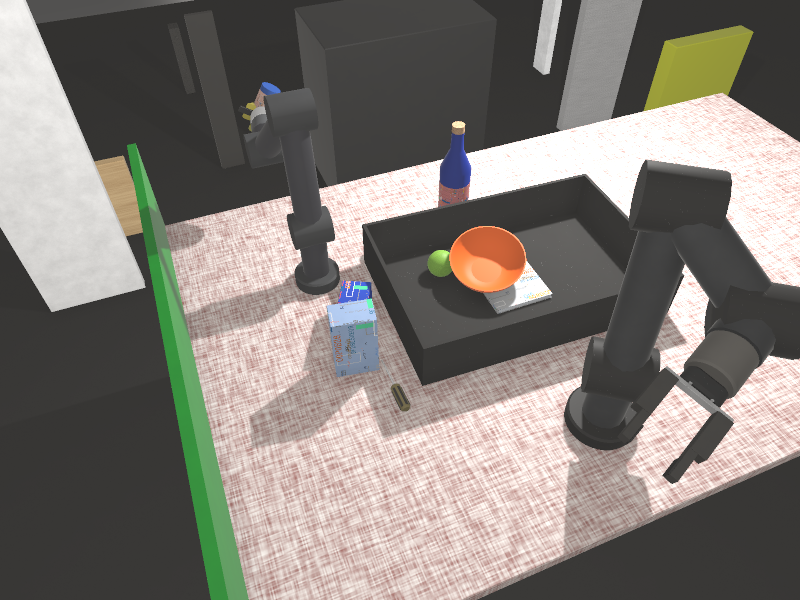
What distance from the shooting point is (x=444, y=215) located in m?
1.515

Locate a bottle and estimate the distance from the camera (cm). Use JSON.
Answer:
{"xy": [455, 170], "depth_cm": 146.9}

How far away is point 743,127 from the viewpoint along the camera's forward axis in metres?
1.968

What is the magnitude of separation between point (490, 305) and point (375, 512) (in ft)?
1.827

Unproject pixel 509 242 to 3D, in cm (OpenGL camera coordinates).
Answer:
(25.9, 13.6, -147.2)

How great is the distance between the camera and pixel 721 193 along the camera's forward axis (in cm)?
84.7

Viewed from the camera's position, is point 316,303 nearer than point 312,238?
No

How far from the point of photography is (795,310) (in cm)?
83.4

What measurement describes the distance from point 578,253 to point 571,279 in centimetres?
9.9

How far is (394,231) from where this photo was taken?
1.496 meters

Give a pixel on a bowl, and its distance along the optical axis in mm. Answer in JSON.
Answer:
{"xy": [487, 259], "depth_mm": 1491}

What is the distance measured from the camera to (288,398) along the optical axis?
4.143 ft

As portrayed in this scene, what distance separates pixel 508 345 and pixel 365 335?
0.987 ft

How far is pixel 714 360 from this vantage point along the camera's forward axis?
0.818 m

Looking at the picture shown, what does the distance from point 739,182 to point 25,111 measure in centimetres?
223.7

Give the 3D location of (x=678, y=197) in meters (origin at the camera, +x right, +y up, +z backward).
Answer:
(0.384, 0.141, -0.858)

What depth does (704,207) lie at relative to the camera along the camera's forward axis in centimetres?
85.2

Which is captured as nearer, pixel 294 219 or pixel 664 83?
pixel 294 219

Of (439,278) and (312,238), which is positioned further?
(439,278)
